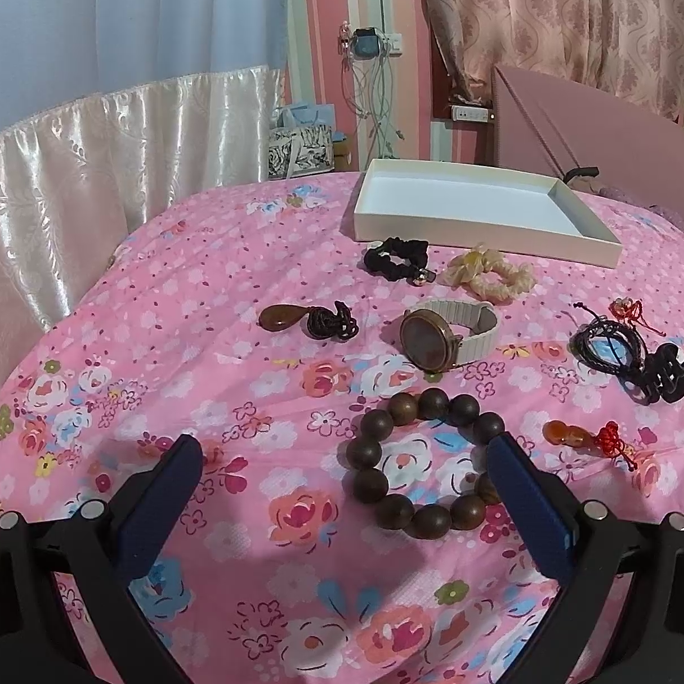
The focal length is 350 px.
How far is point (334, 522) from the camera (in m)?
0.163
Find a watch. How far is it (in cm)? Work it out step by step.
Position in the image: (428, 340)
Edges: (399, 336), (495, 336)
Apparent span = 495 − 399 = 96 px
Real span ≈ 6.8 cm
Distance = focal length × real span ÷ apparent span = 350 × 6.8 ÷ 96 = 24.8 cm
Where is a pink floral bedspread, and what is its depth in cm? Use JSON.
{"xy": [278, 595], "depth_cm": 13.5}
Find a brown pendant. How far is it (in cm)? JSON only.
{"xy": [275, 318], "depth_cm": 28.1}
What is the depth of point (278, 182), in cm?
55.4
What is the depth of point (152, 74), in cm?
36.7
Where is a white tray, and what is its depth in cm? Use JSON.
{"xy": [444, 203], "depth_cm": 44.9}
